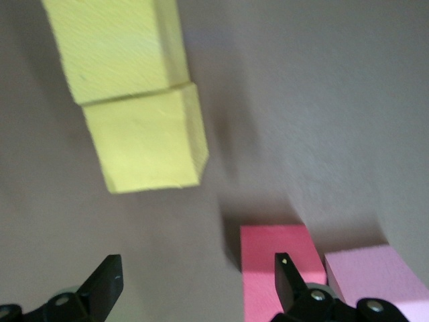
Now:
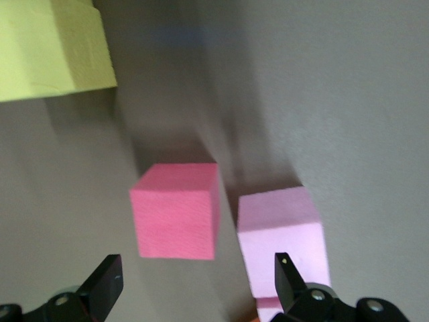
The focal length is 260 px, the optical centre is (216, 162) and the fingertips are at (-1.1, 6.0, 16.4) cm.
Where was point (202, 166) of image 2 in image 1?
[292, 228]
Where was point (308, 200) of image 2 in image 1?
[404, 265]
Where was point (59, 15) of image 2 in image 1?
[186, 111]
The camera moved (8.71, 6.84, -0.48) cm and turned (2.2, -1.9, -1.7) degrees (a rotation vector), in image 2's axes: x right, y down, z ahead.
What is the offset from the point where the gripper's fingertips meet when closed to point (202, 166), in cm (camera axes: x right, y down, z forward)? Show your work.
Match in image 1: (292, 228)
Lens distortion: small
With the camera's turn undone = (292, 228) rotated by (-2.2, 1.9, 1.7) degrees = (300, 242)
Disparity in x = 300 - 202 = 98 px
Pixels from centre = 300 - 216 = 84 px
Depth = (focal length × move right - pixels from centre × move ahead) / disparity = (260 × 8.71 - 84 × (-0.48)) / 98 = (2264.6 - (-40.32)) / 98 = 2304.92 / 98 = 23.5 cm
Right of the camera = (x - centre x) × depth / focal length = (202 - 216) × 23.5 / 260 = -1.3 cm
Down from the camera = (y - centre y) × depth / focal length = (166 - 162) × 23.5 / 260 = 0.4 cm
Offset = (right, down, depth) - fingertips = (-1.3, 0.4, 23.5) - (-1.1, 6.0, 16.4) = (-0.2, -5.6, 7.1) cm
If I closed now, would that point be between the fingertips? no
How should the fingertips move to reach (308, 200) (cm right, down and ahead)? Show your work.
Match in image 1: (404, 265)
Lens distortion: small
With the camera's turn undone = (404, 265) rotated by (-2.2, 1.9, 1.7) degrees = (417, 285)
Disparity in x = 417 - 308 = 109 px
Pixels from centre = 417 - 216 = 201 px
Depth = (focal length × move right - pixels from centre × move ahead) / disparity = (260 × 8.71 - 201 × (-0.48)) / 109 = (2264.6 - (-96.48)) / 109 = 2361.08 / 109 = 21.7 cm
Right of the camera = (x - centre x) × depth / focal length = (308 - 216) × 21.7 / 260 = 7.7 cm
Down from the camera = (y - centre y) × depth / focal length = (200 - 162) × 21.7 / 260 = 3.2 cm
Offset = (right, down, depth) - fingertips = (7.7, 3.2, 21.7) - (-1.1, 6.0, 16.4) = (8.8, -2.8, 5.3) cm
If I closed now, would that point be between the fingertips? no
